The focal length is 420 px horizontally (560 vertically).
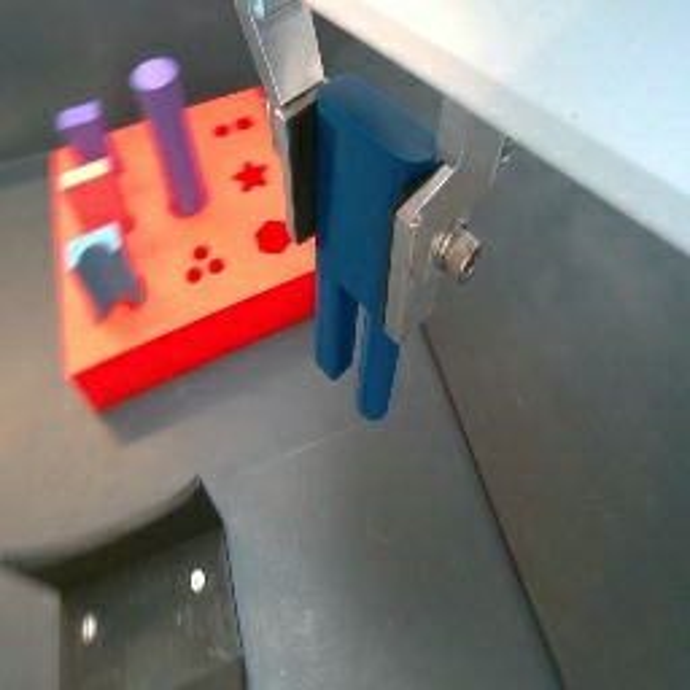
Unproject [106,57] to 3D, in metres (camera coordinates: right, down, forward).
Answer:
(-0.274, -0.257, 0.496)

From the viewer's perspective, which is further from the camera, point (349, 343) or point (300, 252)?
point (300, 252)

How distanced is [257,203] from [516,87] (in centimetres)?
36.9

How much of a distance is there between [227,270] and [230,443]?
0.114 m

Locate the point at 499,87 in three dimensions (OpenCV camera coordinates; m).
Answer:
(0.027, -0.032, 0.068)

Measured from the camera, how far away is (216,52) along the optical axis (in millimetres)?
527

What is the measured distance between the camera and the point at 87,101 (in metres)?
0.513

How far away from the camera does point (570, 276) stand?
312mm

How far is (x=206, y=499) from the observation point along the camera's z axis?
0.936ft

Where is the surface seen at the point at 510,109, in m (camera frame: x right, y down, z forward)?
(0.029, -0.029, 0.069)

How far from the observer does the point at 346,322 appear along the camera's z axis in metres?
0.174

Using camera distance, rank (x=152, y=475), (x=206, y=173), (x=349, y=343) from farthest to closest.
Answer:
(x=206, y=173) > (x=152, y=475) > (x=349, y=343)

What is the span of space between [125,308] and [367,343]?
27.8 centimetres

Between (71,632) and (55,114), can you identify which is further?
(55,114)

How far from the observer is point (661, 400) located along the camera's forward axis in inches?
10.34

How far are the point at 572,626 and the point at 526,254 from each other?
0.675 ft

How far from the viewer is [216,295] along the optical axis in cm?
36.4

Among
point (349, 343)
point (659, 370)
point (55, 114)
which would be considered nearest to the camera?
point (349, 343)

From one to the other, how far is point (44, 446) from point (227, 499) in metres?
0.167

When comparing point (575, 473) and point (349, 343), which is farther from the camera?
point (575, 473)

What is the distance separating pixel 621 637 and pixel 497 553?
84 mm

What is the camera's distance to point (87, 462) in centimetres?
35.2

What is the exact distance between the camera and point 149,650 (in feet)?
0.945
